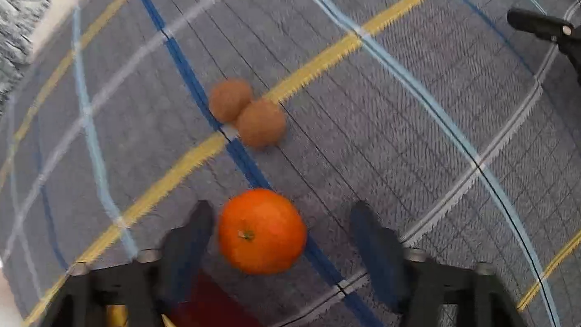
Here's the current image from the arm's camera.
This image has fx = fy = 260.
<question>Determine the physical width of the orange.</question>
<answer>4.0 centimeters.</answer>
